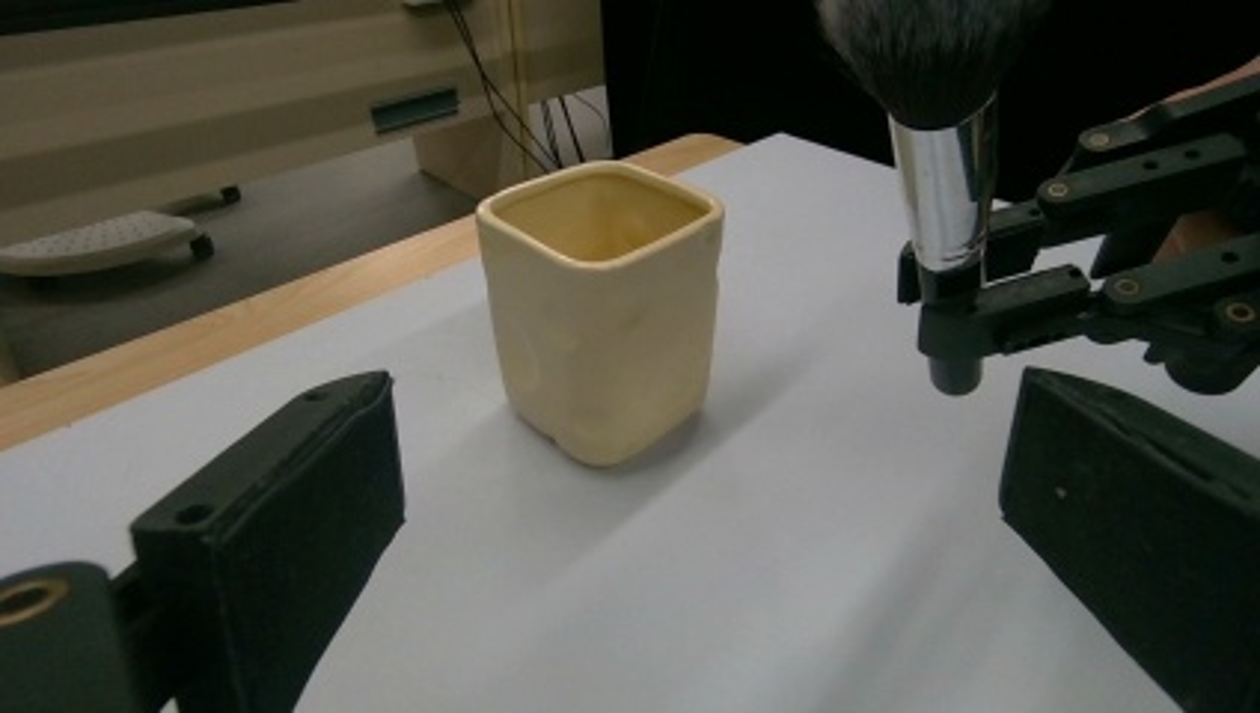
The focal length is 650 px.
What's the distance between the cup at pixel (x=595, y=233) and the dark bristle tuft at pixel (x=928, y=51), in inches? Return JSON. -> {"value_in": 8.6}
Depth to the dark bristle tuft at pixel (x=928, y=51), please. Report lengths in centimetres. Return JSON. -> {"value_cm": 10.8}
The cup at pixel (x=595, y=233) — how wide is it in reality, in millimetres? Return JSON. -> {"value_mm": 97}
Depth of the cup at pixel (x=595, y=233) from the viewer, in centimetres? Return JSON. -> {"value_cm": 31.4}
